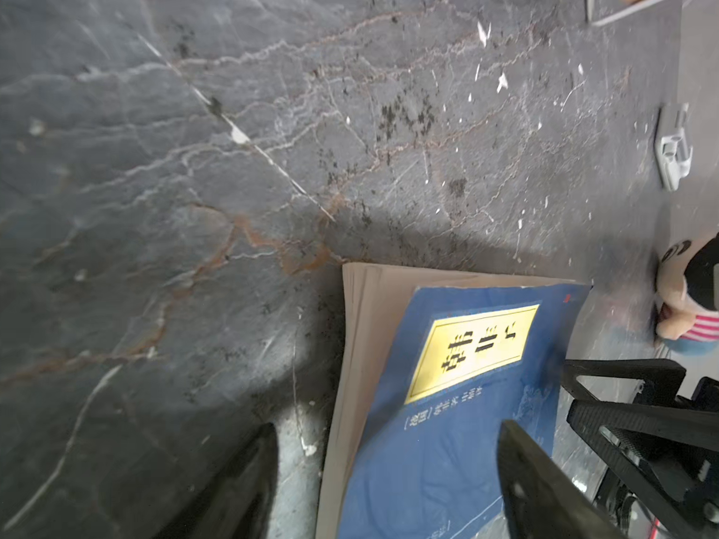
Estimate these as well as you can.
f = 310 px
What's the left/right, up/down, in/out move that gets the jaws onto the blue book at pixel (455, 340) (centimeters)?
Answer:
2.7 centimeters right / 0.9 centimeters up / 3.5 centimeters forward
